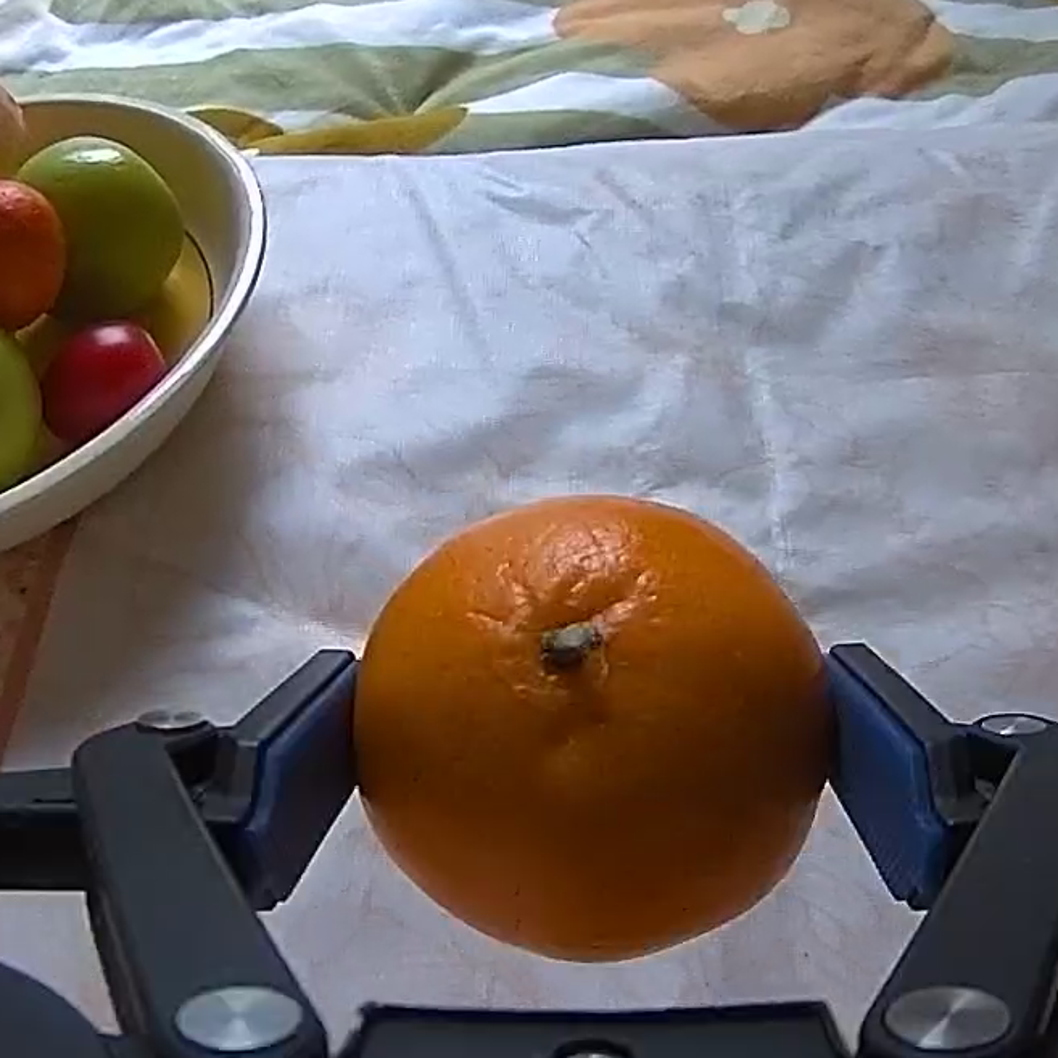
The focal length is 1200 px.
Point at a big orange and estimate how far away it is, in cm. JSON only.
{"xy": [591, 727], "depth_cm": 12.1}
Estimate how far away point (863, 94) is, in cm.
80.3
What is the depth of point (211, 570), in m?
0.272
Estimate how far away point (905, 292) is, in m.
0.350
